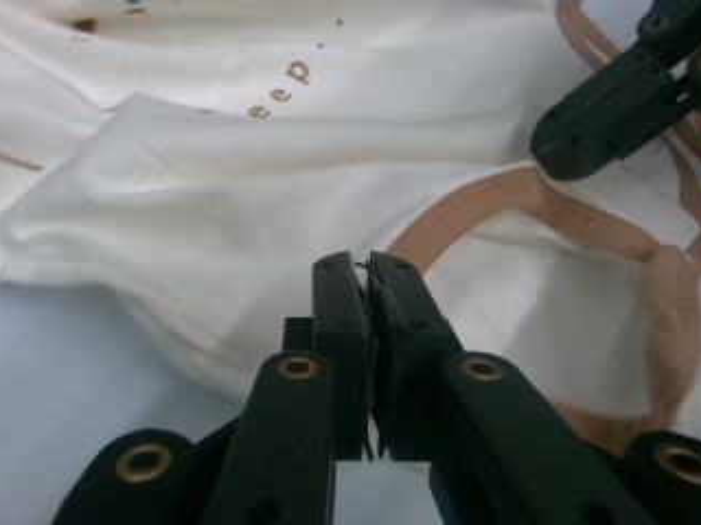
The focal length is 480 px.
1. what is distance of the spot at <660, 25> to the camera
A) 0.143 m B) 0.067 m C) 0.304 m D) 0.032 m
A) 0.143 m
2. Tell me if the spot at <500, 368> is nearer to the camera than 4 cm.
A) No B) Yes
A) No
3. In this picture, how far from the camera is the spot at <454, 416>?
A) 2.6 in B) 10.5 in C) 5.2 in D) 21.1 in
A) 2.6 in
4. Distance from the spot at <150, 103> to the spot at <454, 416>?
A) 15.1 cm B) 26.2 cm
A) 15.1 cm
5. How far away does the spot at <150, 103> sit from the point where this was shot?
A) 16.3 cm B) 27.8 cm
A) 16.3 cm
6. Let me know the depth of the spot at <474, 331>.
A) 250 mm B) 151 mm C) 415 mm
B) 151 mm
